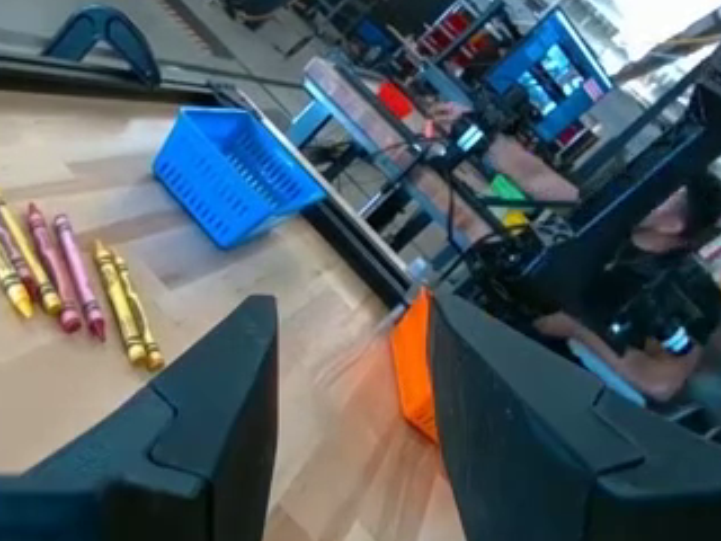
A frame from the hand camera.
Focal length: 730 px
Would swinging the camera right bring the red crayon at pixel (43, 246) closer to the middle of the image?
no

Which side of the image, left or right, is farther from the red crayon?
right

